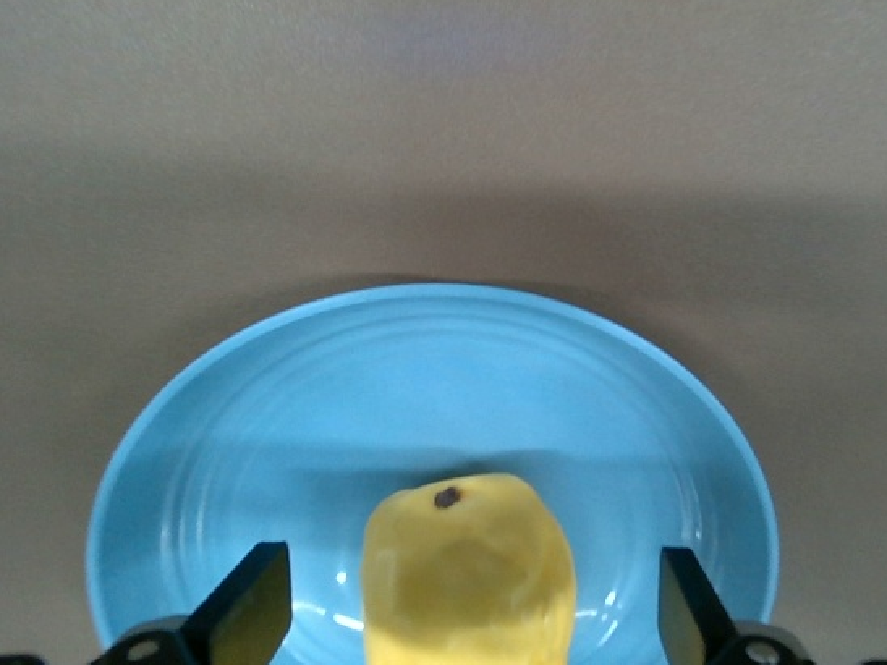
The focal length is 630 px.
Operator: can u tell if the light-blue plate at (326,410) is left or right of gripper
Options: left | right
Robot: left
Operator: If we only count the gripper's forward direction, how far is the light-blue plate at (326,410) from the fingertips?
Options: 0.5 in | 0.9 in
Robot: 0.9 in
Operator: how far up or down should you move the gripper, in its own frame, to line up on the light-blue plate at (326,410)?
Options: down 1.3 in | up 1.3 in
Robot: up 1.3 in
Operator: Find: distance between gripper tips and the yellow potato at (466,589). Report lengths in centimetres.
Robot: 1.1 cm.
